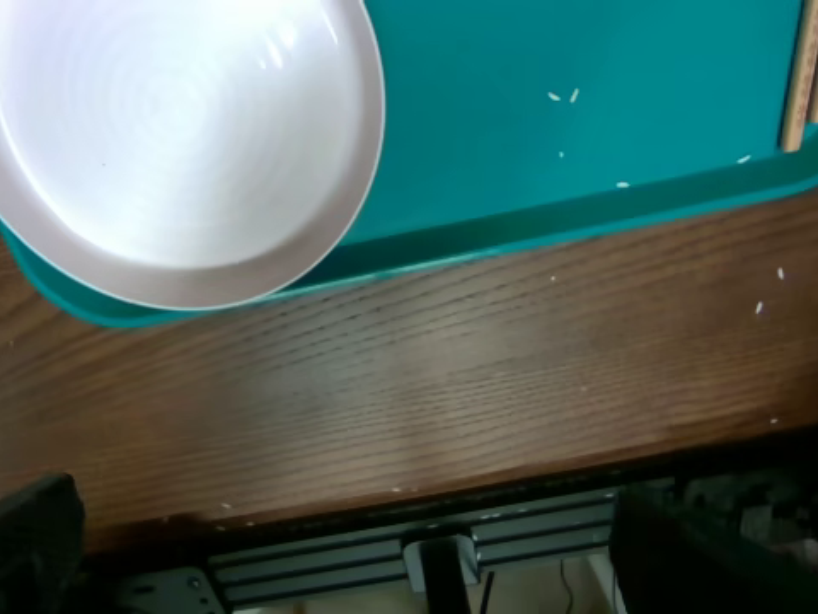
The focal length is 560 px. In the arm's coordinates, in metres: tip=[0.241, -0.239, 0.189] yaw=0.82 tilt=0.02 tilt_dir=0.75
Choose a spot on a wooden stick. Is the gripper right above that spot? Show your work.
Wooden stick: at (812, 26)
Going straight down, the gripper lands at: (339, 211)
Error right in the picture ~ 0.201 m
Error up in the picture ~ 0.078 m
Picture right, in the arm's axes = (cos(yaw), sin(yaw)) = (cos(0.82), sin(0.82)) = (0.682, 0.731)
Picture up, in the arm's axes = (-sin(yaw), cos(yaw)) = (-0.731, 0.682)
Move = error right * picture right + error up * picture up = 0.201 * (0.682, 0.731) + 0.078 * (-0.731, 0.682) = (0.080, 0.200) m
Goal = tip + move = (0.241, -0.239) + (0.080, 0.200) = (0.321, -0.039) m
Distance to move = sqrt(0.080**2 + 0.200**2) = 0.215 m
Lined up (within 0.02 m)? 0.215 >= 0.02, so no
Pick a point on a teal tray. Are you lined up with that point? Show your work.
Teal tray: at (675, 65)
Going straight down, the gripper lands at: (339, 211)
Error right in the picture ~ 0.150 m
Error up in the picture ~ 0.062 m
Picture right, in the arm's axes = (cos(yaw), sin(yaw)) = (cos(0.82), sin(0.82)) = (0.682, 0.731)
Picture up, in the arm's axes = (-sin(yaw), cos(yaw)) = (-0.731, 0.682)
Move = error right * picture right + error up * picture up = 0.150 * (0.682, 0.731) + 0.062 * (-0.731, 0.682) = (0.057, 0.152) m
Goal = tip + move = (0.241, -0.239) + (0.057, 0.152) = (0.298, -0.087) m
Distance to move = sqrt(0.057**2 + 0.152**2) = 0.162 m
Lined up (within 0.02 m)? 0.162 >= 0.02, so no
